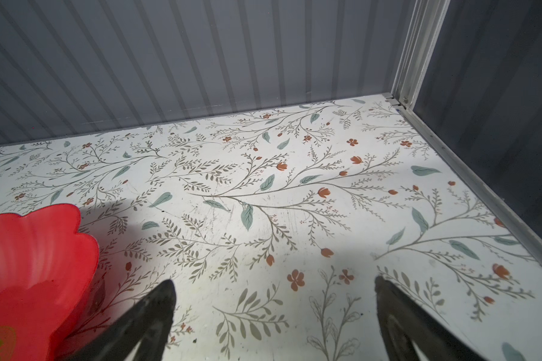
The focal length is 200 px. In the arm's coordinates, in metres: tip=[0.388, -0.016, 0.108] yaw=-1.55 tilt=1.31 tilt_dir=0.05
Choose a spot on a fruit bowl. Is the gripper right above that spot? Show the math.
Fruit bowl: pixel (47, 256)
Where the gripper would land: (287, 342)
Gap right in the image ≈ -0.255 m
Gap up in the image ≈ 0.074 m
Image right, in the arm's axes = (cos(yaw), sin(yaw)) = (cos(-1.55), sin(-1.55)) = (0.021, -1.000)
Image up, in the arm's axes = (-sin(yaw), cos(yaw)) = (1.000, 0.021)
Move = gap right · image right + gap up · image up = -0.255 · (0.021, -1.000) + 0.074 · (1.000, 0.021) = (0.069, 0.257) m
Target = tip + move = (0.388, -0.016) + (0.069, 0.257) = (0.457, 0.241) m
Length of the move = √(0.069² + 0.257²) = 0.266 m
Lined up (within 0.02 m)? 0.266 ≥ 0.02, so no
